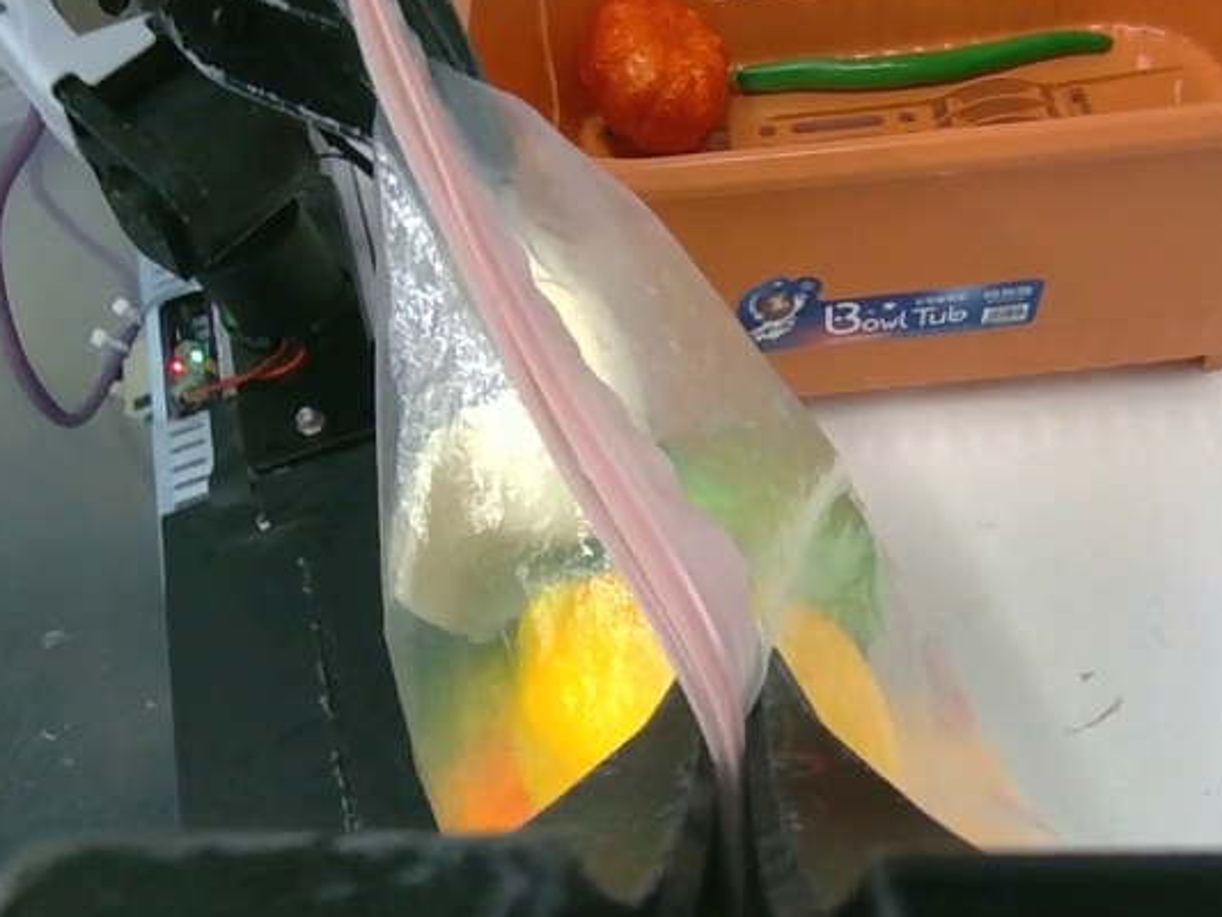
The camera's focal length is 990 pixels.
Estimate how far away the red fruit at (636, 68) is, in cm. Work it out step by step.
Physical span ≈ 7.7 cm
Endpoints: (582, 51), (728, 99)
Span in pixels = √((728 − 582)² + (99 − 51)²) = 154 px
Depth = focal length × physical span / span in pixels = 990 × 7.7 / 154 = 49.5 cm
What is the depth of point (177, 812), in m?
0.403
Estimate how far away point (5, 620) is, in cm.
45.5
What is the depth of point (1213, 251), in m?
0.377
